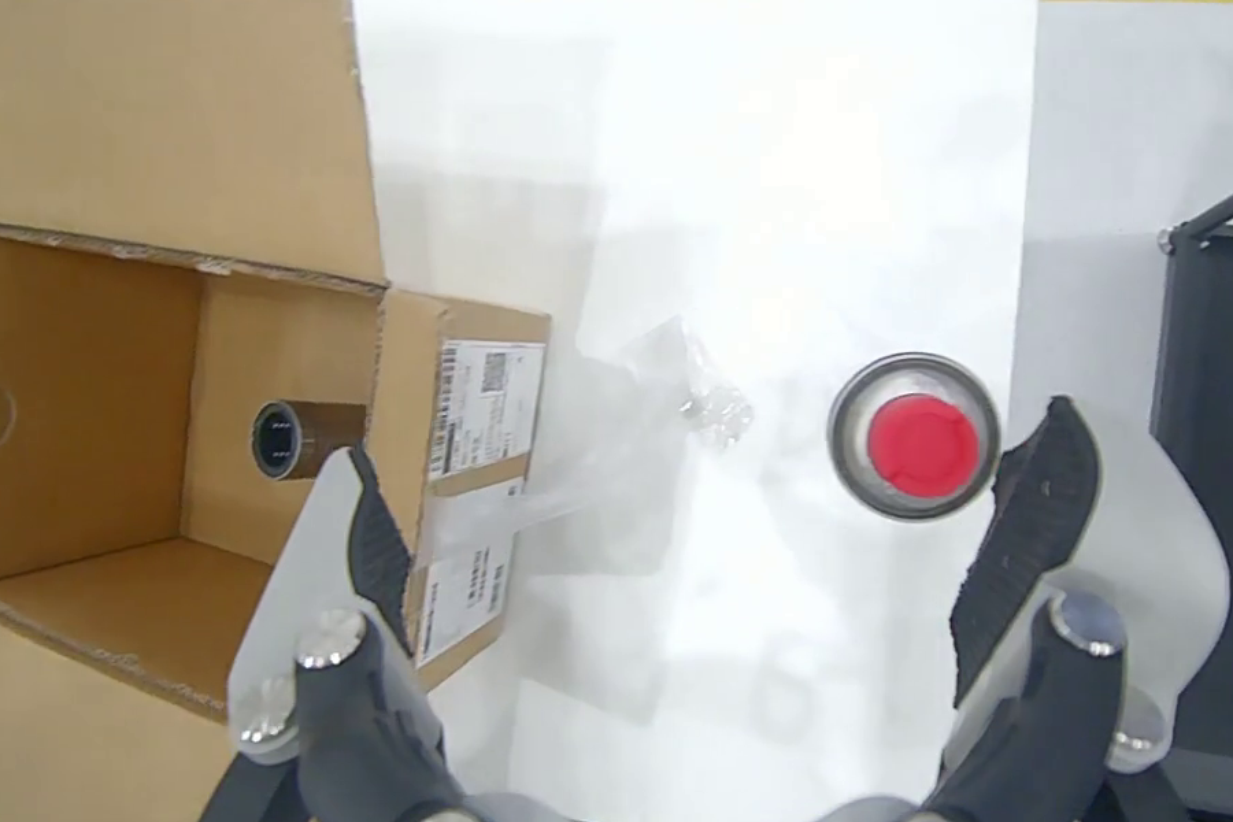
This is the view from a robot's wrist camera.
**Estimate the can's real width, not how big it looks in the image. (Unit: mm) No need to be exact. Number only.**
60

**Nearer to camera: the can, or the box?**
can

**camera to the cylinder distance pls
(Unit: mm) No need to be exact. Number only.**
406

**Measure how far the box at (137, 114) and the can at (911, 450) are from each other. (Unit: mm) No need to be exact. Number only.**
358

